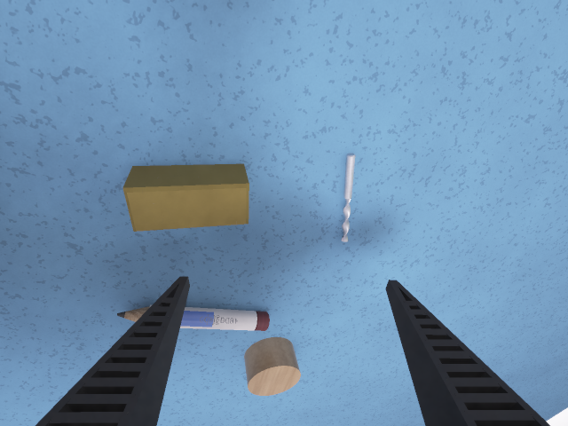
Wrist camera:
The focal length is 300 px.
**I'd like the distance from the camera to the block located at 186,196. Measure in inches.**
~5.0in

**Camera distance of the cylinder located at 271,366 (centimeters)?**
~21.5cm

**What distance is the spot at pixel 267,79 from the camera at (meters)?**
~0.130m

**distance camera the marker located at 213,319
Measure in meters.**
~0.192m

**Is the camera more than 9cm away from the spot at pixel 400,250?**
yes

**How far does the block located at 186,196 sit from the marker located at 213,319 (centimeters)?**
~10.0cm

